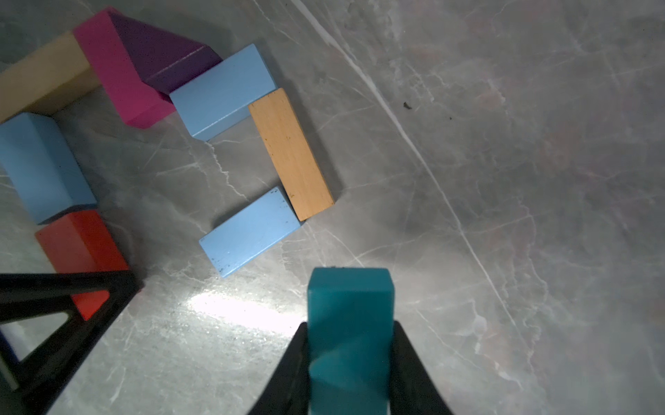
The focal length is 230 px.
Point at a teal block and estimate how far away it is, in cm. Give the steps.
Location: (349, 294)
Edge pixels: (308, 341), (391, 341)
Span in pixels = 391 − 308 = 83 px
Physical span ≈ 2.8 cm
Depth = focal length × physical span / span in pixels = 230 × 2.8 / 83 = 7.8 cm
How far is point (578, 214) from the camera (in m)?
0.16
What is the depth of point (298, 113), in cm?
15.9
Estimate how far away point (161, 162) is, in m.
0.16
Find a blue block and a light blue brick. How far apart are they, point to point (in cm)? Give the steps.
Blue block: pixel (211, 101), depth ≈ 14.4 cm
Light blue brick: pixel (266, 221), depth ≈ 14.9 cm
Offset across the image ≈ 7.7 cm
Depth offset = 14.9 − 14.4 = 0.5 cm
Straight-line distance = √(offset across the image² + depth offset²) = √(7.7² + 0.5²) = 7.7 cm
